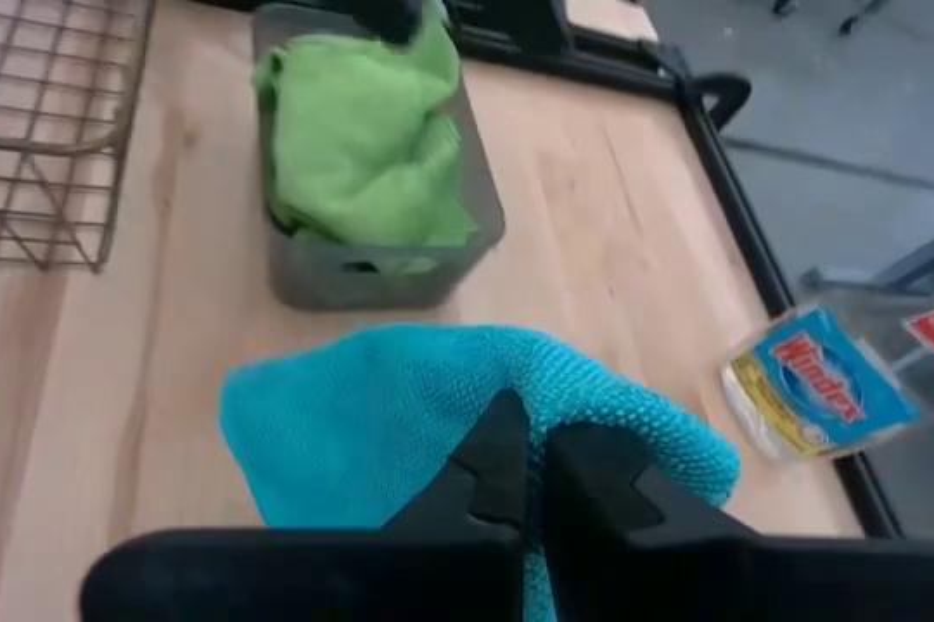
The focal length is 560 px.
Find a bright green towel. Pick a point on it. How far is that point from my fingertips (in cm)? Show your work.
Where the fingertips would meet: pixel (536, 409), depth ≈ 10.9 cm
Bright green towel: pixel (357, 94), depth ≈ 33.3 cm
Forward = object depth - fingertip depth = 33.3 - 10.9 = 22.4 cm
Right of the fingertips ≈ -8.5 cm
Down from the fingertips ≈ -14.9 cm
Distance = √(forward² + right² + down²) = √(22.4² + (-8.5)² + (-14.9)²) = 28.2 cm
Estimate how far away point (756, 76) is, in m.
2.634
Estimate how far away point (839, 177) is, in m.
2.442
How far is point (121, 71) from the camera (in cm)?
39.1
